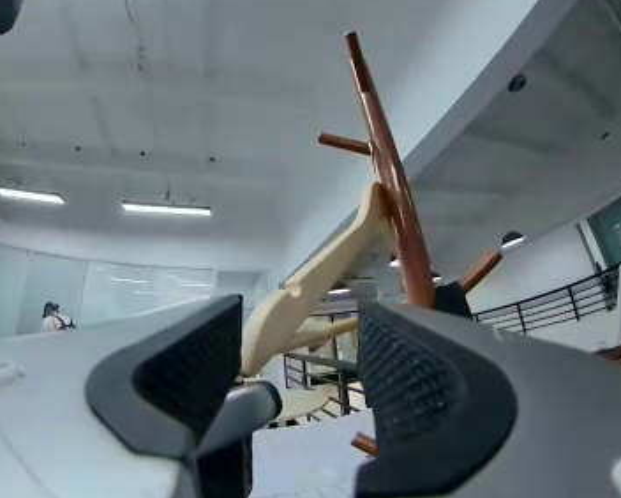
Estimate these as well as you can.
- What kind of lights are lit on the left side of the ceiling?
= Long white tube lights
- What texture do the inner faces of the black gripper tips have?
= A bumpy, grid-like texture
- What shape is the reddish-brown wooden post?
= It is a long, slim pole that narrows towards the top, with short pegs sticking out.
- From this vantage point, how far off is the rack seen at [394, 182] (feet)?
= 1.0
